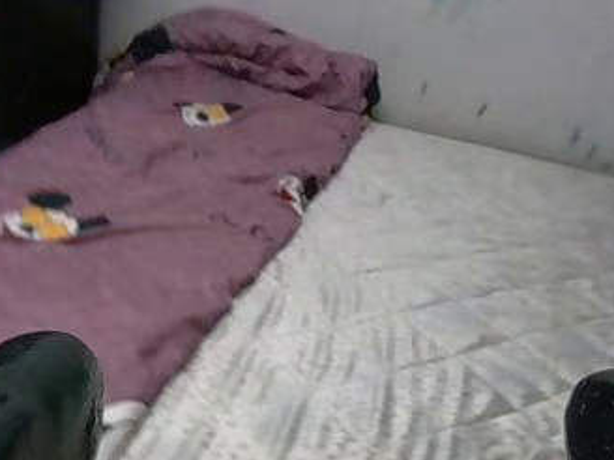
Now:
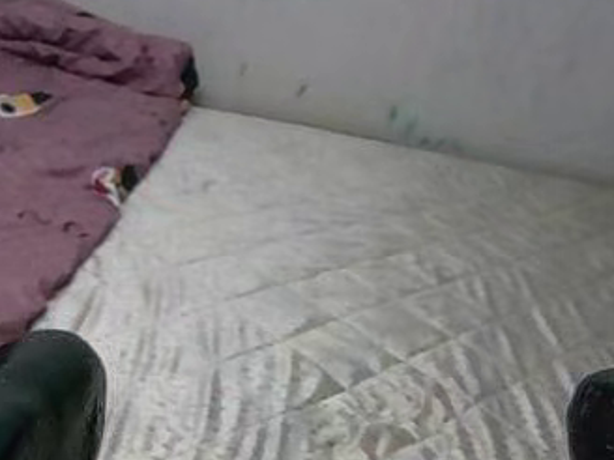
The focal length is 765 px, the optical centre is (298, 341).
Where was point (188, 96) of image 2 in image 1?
[369, 111]
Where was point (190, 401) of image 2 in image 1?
[363, 405]
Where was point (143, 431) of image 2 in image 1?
[318, 429]
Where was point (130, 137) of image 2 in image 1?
[312, 149]
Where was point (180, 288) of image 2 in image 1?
[356, 297]
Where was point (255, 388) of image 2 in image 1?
[426, 399]
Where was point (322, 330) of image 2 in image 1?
[495, 349]
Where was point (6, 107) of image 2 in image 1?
[201, 116]
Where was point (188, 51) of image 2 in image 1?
[373, 68]
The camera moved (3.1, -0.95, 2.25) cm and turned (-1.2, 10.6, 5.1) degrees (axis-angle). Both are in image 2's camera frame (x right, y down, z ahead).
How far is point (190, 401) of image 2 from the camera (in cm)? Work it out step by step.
Same point in image 1: (363, 405)
Lens distortion: small
Without the rotation = (363, 405) rotated by (1.2, -10.6, -5.1) degrees = (226, 389)
Disparity in x = 226 - 190 = 36 px
Pixels from centre = 226 - 298 = -72 px
Depth = (focal length * move right - pixels from centre * move ahead) / disparity = (765 * 3.1 - (-72) * 2.25) / 36 = (2371.5 - (-162)) / 36 = 2533.5 / 36 = 70.4 cm
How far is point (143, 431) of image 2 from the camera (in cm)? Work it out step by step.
Same point in image 1: (318, 429)
Lens distortion: small
Without the rotation = (318, 429) rotated by (1.2, -10.6, -5.1) degrees = (183, 418)
Disparity in x = 183 - 143 = 40 px
Pixels from centre = 183 - 298 = -115 px
Depth = (focal length * move right - pixels from centre * move ahead) / disparity = (765 * 3.1 - (-115) * 2.25) / 40 = (2371.5 - (-258.75)) / 40 = 2630.25 / 40 = 65.8 cm
